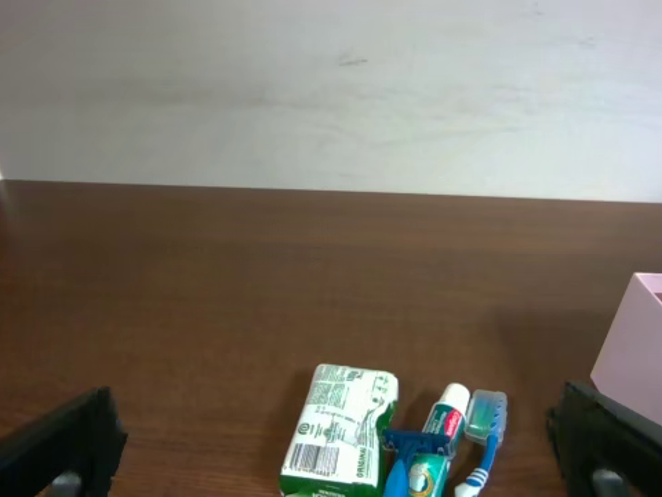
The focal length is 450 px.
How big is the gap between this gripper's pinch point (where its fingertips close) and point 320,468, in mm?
159

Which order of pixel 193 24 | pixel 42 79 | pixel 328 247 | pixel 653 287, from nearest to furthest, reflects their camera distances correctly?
pixel 653 287 < pixel 328 247 < pixel 193 24 < pixel 42 79

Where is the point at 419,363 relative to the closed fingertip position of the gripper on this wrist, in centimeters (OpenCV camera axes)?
(6.7, 5.4, 24.6)

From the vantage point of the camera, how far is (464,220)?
55.4 cm

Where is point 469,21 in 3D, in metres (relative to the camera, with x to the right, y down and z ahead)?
(0.159, -0.260, 0.508)

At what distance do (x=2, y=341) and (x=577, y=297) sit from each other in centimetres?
50.0

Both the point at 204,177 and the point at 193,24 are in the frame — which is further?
the point at 204,177

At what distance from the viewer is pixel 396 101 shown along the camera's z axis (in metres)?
0.560

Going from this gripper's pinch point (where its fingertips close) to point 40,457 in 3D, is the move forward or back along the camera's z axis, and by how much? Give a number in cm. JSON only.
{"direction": "back", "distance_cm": 2.4}

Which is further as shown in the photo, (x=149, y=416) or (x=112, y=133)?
(x=112, y=133)

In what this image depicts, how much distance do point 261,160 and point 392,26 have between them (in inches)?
9.33

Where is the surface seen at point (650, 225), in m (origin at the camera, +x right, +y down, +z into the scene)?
(0.398, -0.028, 0.545)

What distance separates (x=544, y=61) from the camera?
1.712ft

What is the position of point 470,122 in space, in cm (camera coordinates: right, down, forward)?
(17.9, -16.1, 56.6)

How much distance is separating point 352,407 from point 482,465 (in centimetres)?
8.2

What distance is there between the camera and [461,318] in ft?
1.277

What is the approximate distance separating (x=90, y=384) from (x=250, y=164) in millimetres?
369

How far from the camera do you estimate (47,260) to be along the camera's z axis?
47.0 centimetres

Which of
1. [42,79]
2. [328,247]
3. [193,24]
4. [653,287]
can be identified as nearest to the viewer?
[653,287]

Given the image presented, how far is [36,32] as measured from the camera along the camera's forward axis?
0.554 meters

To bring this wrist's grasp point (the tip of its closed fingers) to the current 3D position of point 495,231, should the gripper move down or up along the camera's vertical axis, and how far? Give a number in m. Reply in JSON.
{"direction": "up", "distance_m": 0.055}

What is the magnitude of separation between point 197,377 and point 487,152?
1.488 feet

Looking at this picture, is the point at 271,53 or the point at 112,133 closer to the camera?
the point at 271,53

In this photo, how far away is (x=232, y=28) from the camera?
1.747 feet

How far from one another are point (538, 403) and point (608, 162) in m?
0.411

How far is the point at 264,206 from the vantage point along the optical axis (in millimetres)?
588

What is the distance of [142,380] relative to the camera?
0.326 metres
